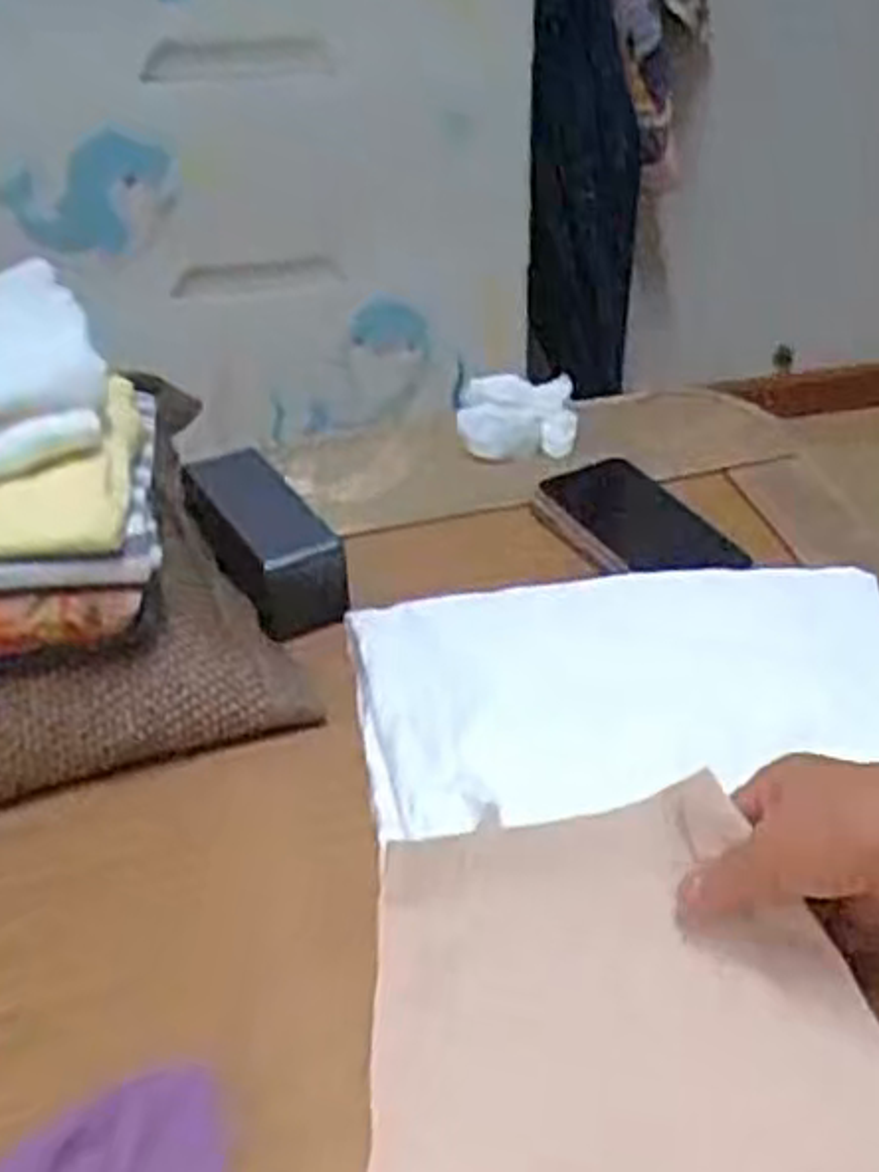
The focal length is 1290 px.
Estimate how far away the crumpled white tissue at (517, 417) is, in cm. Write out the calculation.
Endpoints: (456, 417), (577, 417)
Actual size ≈ 8.6 cm
Size in pixels = 577 - 456 = 121 px
Distance from the camera = focal length · actual size / size in pixels = 1290 · 8.6 / 121 = 91.7 cm
